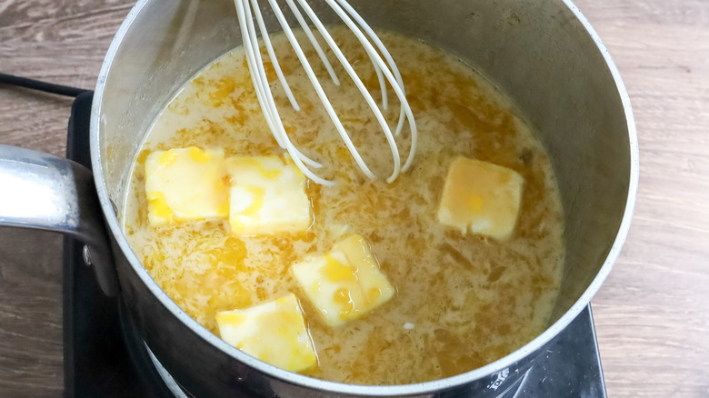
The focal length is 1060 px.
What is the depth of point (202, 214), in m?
0.424
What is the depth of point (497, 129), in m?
0.469
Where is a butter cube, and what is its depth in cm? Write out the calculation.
Location: (344, 282)
Edges: (295, 279), (393, 287)
Apparent size = sqrt((393 - 295)**2 + (287 - 279)**2) = 98 px
Actual size ~ 3.8 cm
Distance = focal length * actual size / apparent size = 1060 * 3.8 / 98 = 41.1 cm
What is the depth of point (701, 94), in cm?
51.6
